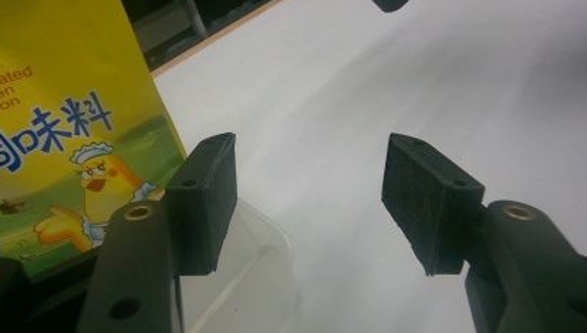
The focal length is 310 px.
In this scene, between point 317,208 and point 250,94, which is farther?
point 250,94

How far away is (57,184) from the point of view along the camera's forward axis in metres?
0.136

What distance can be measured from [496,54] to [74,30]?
0.359m

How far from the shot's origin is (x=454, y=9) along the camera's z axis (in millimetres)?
406

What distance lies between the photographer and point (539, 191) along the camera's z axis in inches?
7.88

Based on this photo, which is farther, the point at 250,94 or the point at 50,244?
the point at 250,94

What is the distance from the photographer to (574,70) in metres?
0.276

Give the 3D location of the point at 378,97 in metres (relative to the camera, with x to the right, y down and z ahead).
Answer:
(0.083, -0.067, 0.302)

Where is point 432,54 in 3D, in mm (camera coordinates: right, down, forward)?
(153, -123, 338)

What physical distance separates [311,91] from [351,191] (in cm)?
14.4

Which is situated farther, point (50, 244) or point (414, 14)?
point (414, 14)

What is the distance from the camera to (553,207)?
0.626 feet

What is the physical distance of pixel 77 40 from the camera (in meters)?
0.119

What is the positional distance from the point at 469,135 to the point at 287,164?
0.147 metres

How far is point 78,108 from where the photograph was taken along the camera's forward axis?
5.10 inches

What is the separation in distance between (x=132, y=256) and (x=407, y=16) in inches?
18.07

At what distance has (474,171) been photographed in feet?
0.723
